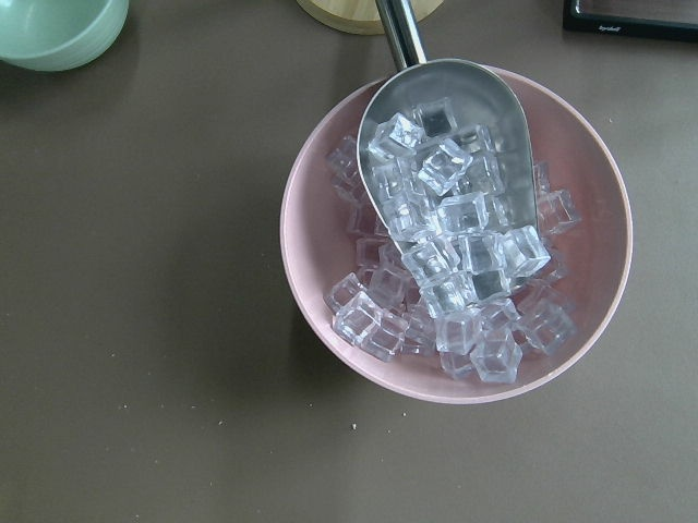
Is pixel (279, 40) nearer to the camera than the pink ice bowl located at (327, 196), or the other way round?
the pink ice bowl located at (327, 196)

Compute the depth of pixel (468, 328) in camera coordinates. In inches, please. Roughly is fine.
12 inches

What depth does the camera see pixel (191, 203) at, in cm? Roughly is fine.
40 centimeters

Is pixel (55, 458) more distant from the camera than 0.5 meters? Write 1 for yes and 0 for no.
0

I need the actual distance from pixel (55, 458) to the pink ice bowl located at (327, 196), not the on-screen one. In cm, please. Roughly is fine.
28 centimeters

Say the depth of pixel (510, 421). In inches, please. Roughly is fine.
14 inches

